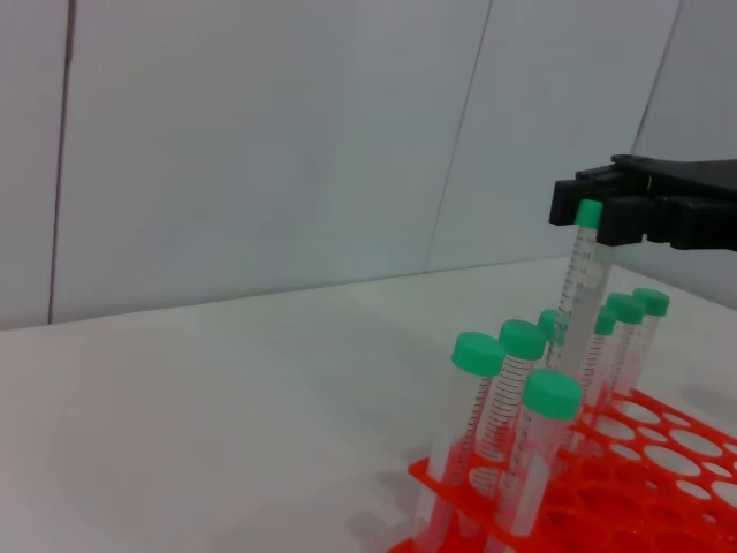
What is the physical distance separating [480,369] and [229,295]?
13.36 inches

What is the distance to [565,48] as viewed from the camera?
75.3cm

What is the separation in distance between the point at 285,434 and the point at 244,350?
0.346 ft

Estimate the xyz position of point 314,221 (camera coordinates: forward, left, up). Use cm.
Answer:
(61.5, 4.0, 5.1)

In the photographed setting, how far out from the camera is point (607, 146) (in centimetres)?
89.9

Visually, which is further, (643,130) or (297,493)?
(643,130)

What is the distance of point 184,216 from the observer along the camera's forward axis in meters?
0.53

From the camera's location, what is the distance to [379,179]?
64.7cm

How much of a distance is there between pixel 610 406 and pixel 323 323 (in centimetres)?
24.3

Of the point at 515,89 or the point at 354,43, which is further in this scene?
the point at 515,89

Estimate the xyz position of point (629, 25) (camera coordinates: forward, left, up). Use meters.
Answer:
(0.817, -0.310, 0.293)

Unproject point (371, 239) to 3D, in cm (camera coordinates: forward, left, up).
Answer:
(67.3, -1.0, 3.9)

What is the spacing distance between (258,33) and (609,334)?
1.045ft

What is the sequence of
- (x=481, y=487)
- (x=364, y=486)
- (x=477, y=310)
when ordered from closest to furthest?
(x=481, y=487) → (x=364, y=486) → (x=477, y=310)

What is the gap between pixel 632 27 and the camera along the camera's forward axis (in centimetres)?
82.2

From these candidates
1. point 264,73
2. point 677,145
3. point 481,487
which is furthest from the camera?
point 677,145

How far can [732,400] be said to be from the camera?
612 millimetres

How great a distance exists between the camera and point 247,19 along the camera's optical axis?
1.617 feet

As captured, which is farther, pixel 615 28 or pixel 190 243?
pixel 615 28

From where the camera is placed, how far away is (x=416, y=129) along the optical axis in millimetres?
650

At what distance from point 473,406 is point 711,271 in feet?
2.39

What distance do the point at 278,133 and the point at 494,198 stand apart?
317mm

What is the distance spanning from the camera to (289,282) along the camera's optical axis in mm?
626
